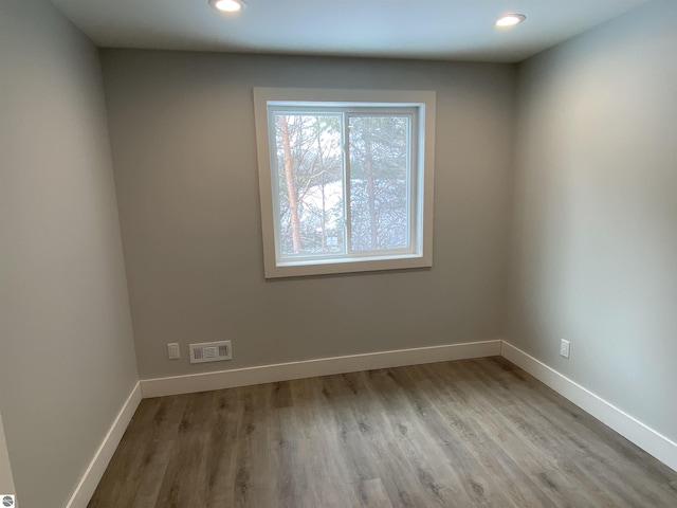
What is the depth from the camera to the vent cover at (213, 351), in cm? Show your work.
Opposite edges: (189, 353), (231, 349)
Real span across the view ≈ 30.2 cm
Span in pixels = √((231 − 189)² + (353 − 349)²) = 42 px
Focal length ≈ 380 px
Distance = focal length × real span ÷ span in pixels = 380 × 30.2 ÷ 42 = 273.2 cm
